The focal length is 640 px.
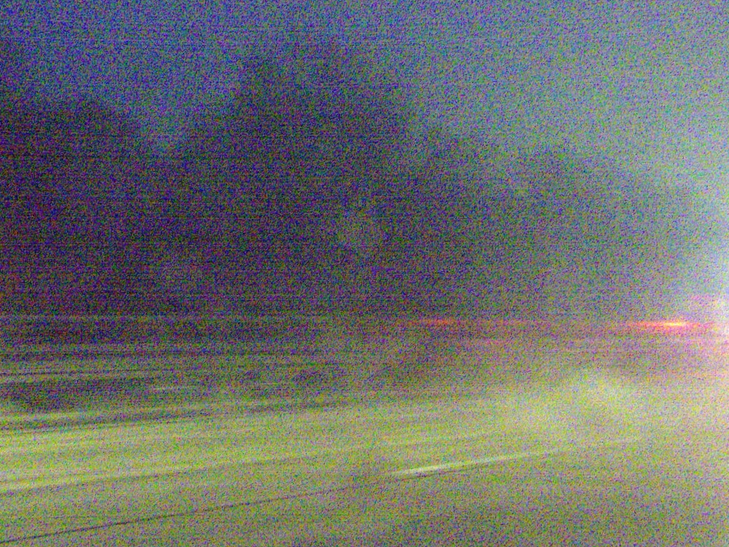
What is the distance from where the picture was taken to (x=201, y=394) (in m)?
9.60

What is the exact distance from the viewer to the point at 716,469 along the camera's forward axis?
6552 mm

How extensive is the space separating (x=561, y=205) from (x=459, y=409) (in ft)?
199

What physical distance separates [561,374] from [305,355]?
21.6ft

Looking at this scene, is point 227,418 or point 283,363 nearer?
point 227,418

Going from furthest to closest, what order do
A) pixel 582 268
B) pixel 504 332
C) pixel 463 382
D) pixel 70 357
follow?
pixel 582 268 → pixel 504 332 → pixel 463 382 → pixel 70 357

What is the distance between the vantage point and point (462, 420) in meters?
8.82

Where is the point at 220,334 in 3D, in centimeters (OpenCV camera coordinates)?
(-251, 102, 1080)

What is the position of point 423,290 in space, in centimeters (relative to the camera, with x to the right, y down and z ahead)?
(403, 122, 4578)

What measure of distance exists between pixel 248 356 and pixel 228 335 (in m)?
0.51

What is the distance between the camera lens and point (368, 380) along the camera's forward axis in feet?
39.3

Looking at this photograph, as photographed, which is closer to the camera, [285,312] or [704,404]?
[704,404]

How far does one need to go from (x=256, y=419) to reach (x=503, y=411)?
3706 millimetres

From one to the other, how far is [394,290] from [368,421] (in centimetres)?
3719

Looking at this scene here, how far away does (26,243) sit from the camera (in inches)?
2403

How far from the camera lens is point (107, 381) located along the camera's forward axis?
31.1 ft

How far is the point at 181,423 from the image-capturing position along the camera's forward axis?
7674mm

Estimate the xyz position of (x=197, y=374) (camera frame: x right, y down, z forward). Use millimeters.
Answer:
(-2872, 1659, 10567)

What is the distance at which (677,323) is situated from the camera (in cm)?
2379

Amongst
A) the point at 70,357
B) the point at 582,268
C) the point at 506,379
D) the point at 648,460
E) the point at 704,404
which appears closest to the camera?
the point at 648,460

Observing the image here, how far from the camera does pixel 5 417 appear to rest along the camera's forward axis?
7.72 meters

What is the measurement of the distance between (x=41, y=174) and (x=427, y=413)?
63.1 metres

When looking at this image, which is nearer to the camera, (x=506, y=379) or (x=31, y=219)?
(x=506, y=379)
